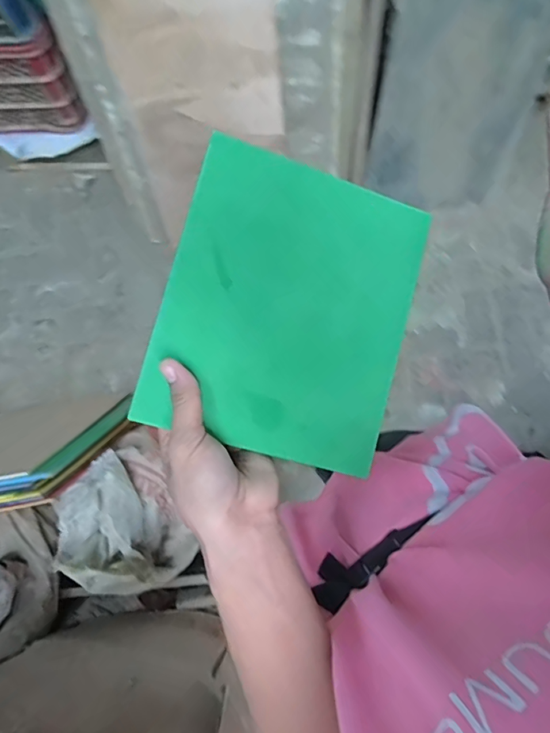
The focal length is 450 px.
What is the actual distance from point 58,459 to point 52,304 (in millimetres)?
824

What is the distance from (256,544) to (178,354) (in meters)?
0.129

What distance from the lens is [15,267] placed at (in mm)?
1472

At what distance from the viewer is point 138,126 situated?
1.207 metres

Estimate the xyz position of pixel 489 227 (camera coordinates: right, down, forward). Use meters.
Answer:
(0.728, -0.471, 1.517)

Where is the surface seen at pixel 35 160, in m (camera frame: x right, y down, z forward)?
(-0.774, -0.666, 1.450)

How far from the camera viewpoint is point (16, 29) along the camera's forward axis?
1.098 metres

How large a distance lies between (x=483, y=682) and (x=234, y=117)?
1339 millimetres

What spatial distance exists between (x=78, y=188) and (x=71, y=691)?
1437 millimetres

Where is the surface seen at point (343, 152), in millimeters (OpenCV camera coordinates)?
(206, -643, 1343)

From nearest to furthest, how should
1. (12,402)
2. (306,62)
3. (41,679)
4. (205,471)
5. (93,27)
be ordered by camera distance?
(205,471) < (41,679) < (93,27) < (306,62) < (12,402)

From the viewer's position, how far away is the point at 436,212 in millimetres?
1515

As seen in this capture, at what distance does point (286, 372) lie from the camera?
1.021 feet

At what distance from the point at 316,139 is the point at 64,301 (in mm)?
935

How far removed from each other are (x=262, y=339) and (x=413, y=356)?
125.8 cm

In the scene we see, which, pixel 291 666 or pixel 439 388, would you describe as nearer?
pixel 291 666

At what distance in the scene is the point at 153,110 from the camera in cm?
118.5

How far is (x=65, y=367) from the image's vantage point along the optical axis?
1429 mm

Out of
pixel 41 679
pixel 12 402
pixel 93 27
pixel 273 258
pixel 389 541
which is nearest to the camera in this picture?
pixel 273 258

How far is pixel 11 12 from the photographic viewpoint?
1071mm

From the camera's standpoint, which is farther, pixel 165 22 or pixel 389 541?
pixel 165 22

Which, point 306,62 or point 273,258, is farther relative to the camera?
point 306,62

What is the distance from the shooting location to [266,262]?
307mm
